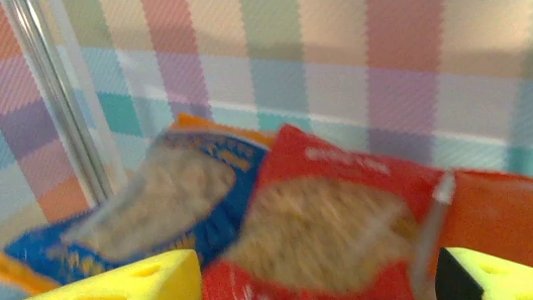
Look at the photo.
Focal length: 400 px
jaw tips to the red bag at [327, 251] forward along the tool axis	6.0 inches
the red bag at [327, 251] sideways distance from gripper	right by 0.4 inches
